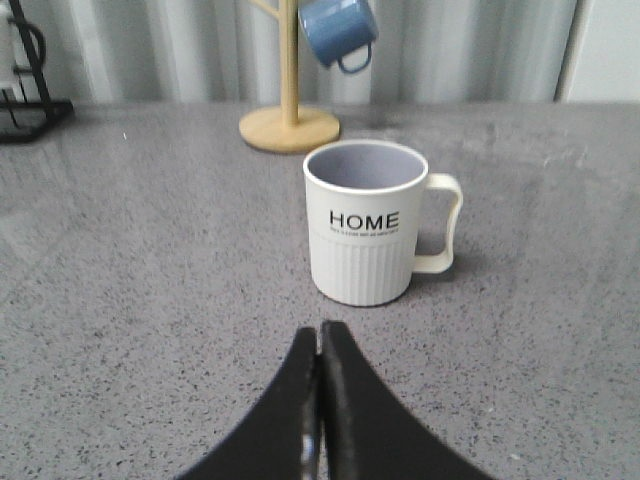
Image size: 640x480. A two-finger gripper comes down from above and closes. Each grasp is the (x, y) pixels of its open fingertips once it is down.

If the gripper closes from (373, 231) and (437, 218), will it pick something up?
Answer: No

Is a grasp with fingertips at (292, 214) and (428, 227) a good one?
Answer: Yes

